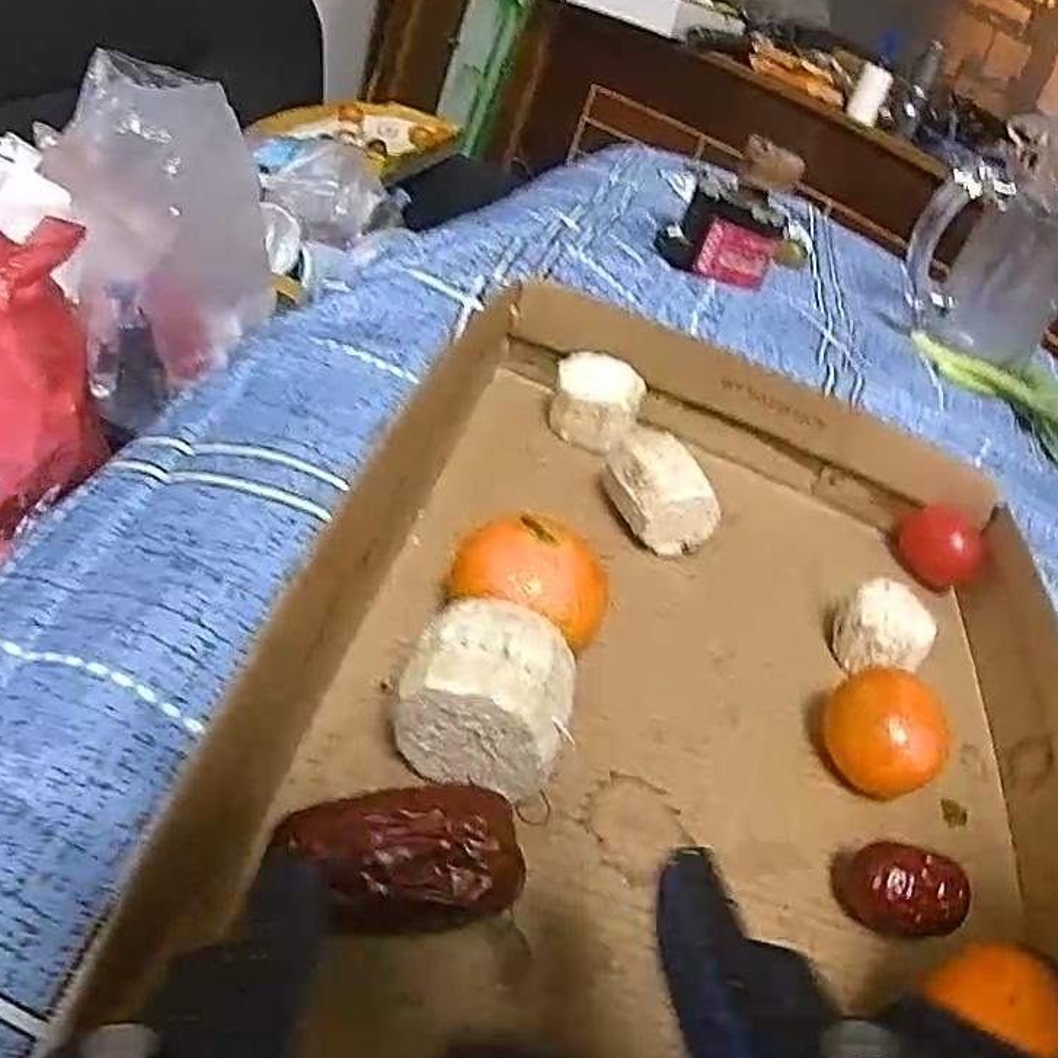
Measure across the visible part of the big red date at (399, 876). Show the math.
Actual size: about 2.5 cm
Endpoints: (387, 790), (407, 934)
Size in the image = sqrt((407 - 387)^2 + (934 - 790)^2) = 145 px
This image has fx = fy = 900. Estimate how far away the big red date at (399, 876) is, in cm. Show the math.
Depth = focal length * actual size / size in the image = 900 * 2.5 / 145 = 15.5 cm
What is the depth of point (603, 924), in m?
0.167
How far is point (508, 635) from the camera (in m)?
0.172
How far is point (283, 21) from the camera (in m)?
1.010
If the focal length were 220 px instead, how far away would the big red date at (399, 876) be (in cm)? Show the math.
Depth = focal length * actual size / size in the image = 220 * 2.5 / 145 = 3.8 cm
